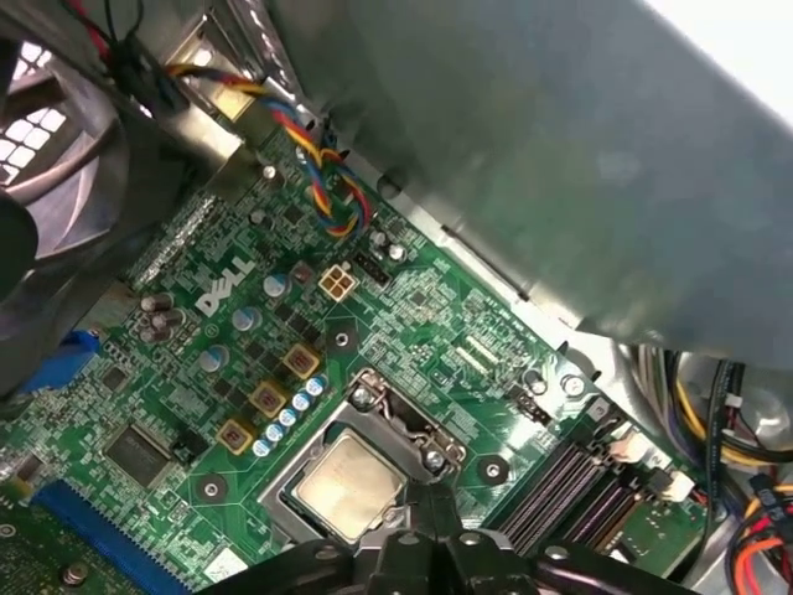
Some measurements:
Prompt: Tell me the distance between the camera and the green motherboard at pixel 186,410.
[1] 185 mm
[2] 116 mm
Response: [1] 185 mm

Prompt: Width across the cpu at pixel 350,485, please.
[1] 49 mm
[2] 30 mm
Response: [2] 30 mm

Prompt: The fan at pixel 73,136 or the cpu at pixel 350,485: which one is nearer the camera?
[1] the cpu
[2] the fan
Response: [2] the fan

